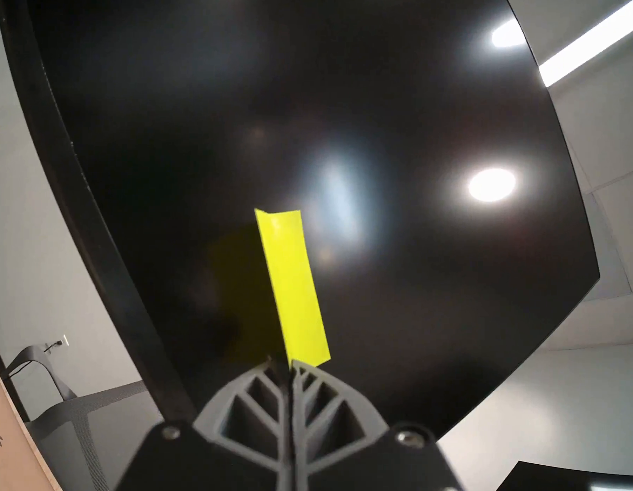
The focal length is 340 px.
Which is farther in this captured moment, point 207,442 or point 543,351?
point 543,351

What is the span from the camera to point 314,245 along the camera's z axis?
169 millimetres

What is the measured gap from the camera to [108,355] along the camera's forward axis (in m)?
1.928

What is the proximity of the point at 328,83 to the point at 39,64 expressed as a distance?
0.136 m

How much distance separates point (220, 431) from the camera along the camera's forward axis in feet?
0.231

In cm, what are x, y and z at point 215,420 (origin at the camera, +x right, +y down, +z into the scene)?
(-2.3, 4.0, 7.2)

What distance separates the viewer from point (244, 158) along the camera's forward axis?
15.7cm

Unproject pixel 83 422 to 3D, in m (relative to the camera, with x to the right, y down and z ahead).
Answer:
(-0.718, 0.541, 0.897)

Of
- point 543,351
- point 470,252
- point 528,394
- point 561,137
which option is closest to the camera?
point 470,252

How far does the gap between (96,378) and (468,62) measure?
2361 mm

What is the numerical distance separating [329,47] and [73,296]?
2368 mm

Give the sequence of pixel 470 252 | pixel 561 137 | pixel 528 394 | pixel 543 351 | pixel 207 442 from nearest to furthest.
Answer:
1. pixel 207 442
2. pixel 470 252
3. pixel 561 137
4. pixel 528 394
5. pixel 543 351

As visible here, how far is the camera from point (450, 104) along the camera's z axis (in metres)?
0.217

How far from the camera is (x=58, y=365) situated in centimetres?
176.4

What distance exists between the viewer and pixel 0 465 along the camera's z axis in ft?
0.849

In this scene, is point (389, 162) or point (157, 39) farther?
point (389, 162)

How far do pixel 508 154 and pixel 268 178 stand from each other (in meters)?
0.180

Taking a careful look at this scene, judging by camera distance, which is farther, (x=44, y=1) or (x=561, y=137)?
(x=561, y=137)

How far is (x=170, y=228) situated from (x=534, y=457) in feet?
5.952

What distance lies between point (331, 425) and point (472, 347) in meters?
0.164

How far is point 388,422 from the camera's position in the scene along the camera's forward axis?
18.1 cm

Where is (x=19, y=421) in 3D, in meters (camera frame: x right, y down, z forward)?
(-0.421, 0.246, 0.380)

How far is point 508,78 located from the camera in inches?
9.80
